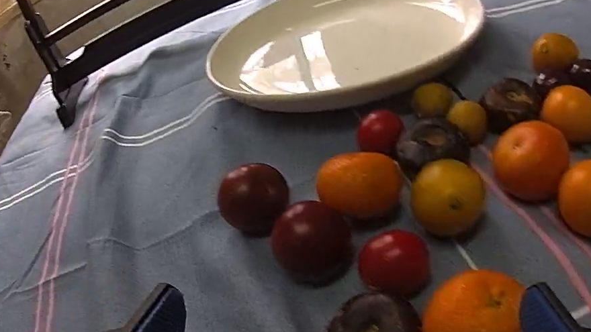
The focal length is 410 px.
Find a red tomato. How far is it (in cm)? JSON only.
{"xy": [392, 263], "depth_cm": 17.5}
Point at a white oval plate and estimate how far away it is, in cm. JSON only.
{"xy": [351, 42], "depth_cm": 38.2}
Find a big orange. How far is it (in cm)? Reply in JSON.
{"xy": [471, 330], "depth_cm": 13.0}
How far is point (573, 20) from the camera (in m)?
0.347
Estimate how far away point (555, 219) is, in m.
0.193
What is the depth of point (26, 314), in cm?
21.8
